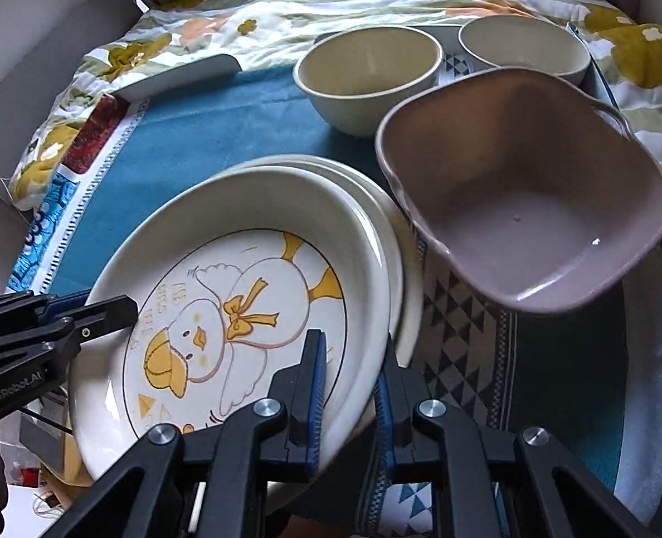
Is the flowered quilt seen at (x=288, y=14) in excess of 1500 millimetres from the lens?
No
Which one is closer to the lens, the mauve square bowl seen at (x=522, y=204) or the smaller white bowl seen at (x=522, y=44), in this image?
The mauve square bowl
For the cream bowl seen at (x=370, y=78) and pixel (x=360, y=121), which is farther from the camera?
The cream bowl seen at (x=370, y=78)
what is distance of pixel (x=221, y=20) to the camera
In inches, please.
35.6 inches
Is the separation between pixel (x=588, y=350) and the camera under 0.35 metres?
Yes
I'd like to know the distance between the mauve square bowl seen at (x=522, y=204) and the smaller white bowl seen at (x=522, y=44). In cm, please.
17.1 centimetres
